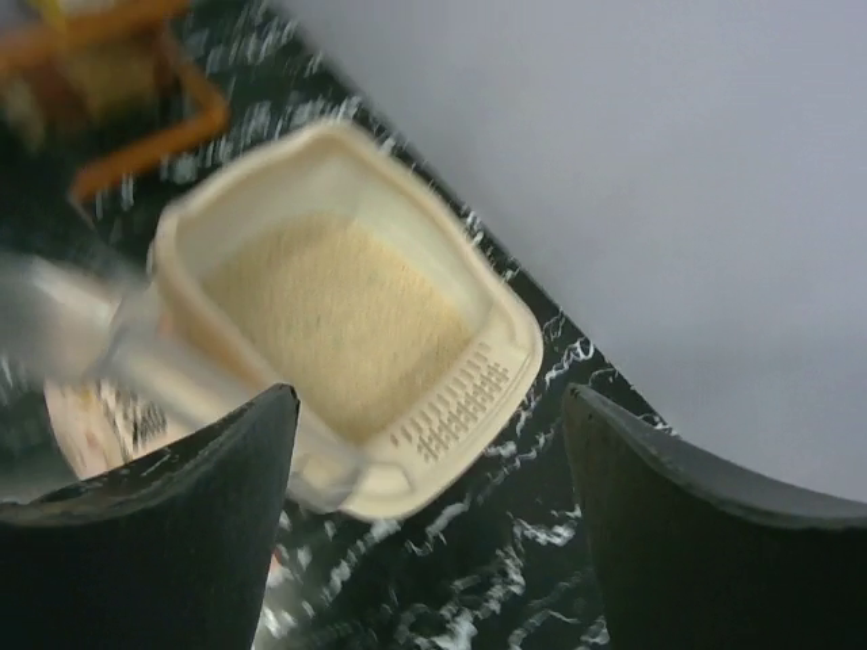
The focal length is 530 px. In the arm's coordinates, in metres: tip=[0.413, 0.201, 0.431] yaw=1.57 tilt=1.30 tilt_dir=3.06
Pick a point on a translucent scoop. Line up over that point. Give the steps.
Translucent scoop: pixel (73, 328)
Going straight down, the gripper lands at: (316, 519)
Offset right in the picture ~ -0.127 m
Offset up in the picture ~ 0.047 m
Picture right, in the arm's axes = (cos(yaw), sin(yaw)) = (cos(1.57), sin(1.57)) = (0.001, 1.000)
Picture up, in the arm's axes = (-sin(yaw), cos(yaw)) = (-1.000, 0.001)
Move = offset right * picture right + offset up * picture up = -0.127 * (0.001, 1.000) + 0.047 * (-1.000, 0.001) = (-0.047, -0.127) m
New position = tip + move = (0.413, 0.201) + (-0.047, -0.127) = (0.366, 0.074) m
Distance to move = sqrt((-0.047)**2 + (-0.127)**2) = 0.135 m
Lined up to begin with (within 0.02 m)? 0.135 >= 0.02, so no
